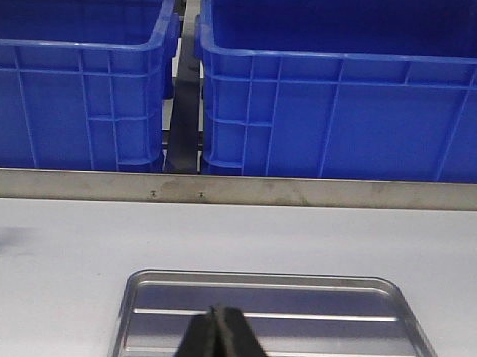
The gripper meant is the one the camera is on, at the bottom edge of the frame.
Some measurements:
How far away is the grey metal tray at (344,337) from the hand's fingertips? 29.8 cm.
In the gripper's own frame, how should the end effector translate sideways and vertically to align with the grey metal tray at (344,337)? 10.2 cm right, 15.6 cm down.
